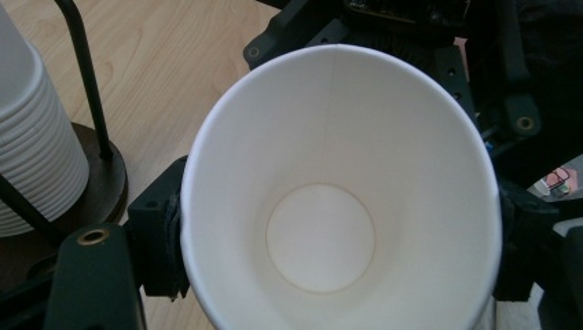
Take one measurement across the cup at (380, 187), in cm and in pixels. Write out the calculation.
Real size ≈ 7.4 cm
Edge pixels: (182, 187), (497, 187)
Size in the image = 497 − 182 = 315 px
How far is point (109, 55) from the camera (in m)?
0.285
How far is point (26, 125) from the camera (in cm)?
13.1
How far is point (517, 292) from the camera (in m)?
0.070
